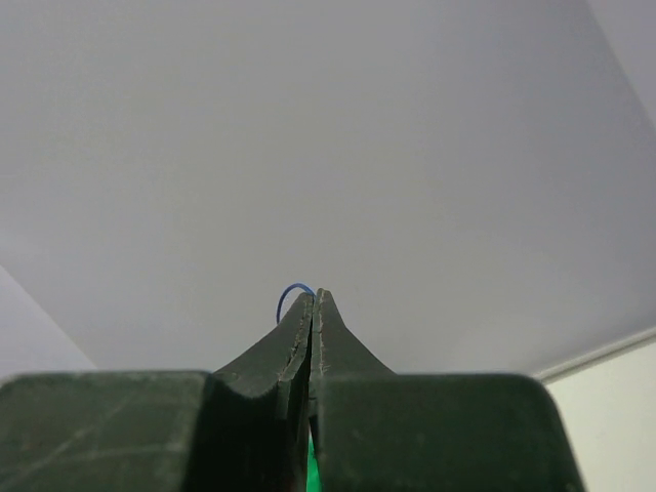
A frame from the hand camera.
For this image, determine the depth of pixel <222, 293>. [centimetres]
83.4 cm
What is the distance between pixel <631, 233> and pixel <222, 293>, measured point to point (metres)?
0.740 m
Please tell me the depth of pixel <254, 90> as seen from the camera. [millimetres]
657 mm
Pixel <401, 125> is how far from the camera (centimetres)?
64.2 cm
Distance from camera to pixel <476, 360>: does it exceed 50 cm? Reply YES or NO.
YES
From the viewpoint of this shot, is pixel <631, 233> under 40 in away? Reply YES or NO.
YES
